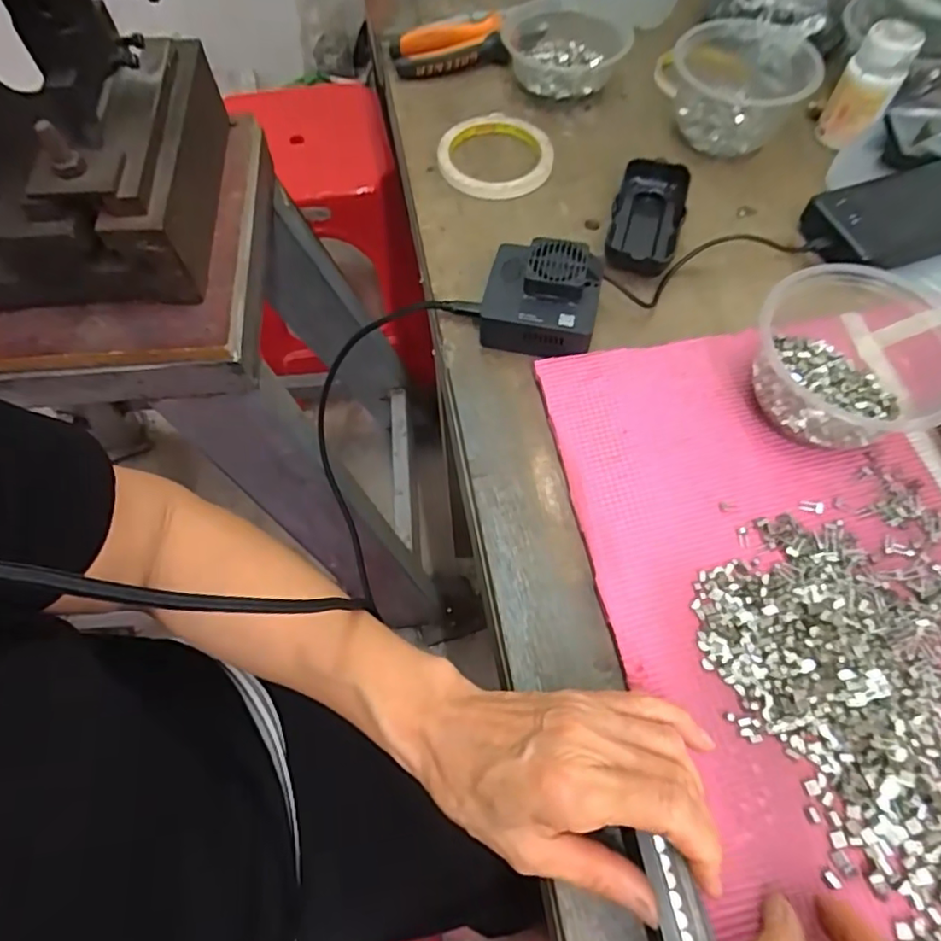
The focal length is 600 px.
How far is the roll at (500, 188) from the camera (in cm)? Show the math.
Edges: (436, 157), (553, 157)
Physical size ≈ 10.2 cm
Apparent size = 553 - 436 = 117 px
Distance = focal length * physical size / apparent size = 600 * 10.2 / 117 = 52.3 cm
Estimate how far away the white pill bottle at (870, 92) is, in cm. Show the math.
Edges: (904, 20), (832, 149)
Physical size ≈ 12.2 cm
Apparent size = sqrt((904 - 832)^2 + (149 - 20)^2) = 148 px
Distance = focal length * physical size / apparent size = 600 * 12.2 / 148 = 49.5 cm
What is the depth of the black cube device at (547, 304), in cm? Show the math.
Edges: (482, 297), (599, 296)
Physical size ≈ 8.3 cm
Apparent size = sqrt((599 - 482)^2 + (297 - 296)^2) = 117 px
Distance = focal length * physical size / apparent size = 600 * 8.3 / 117 = 42.6 cm
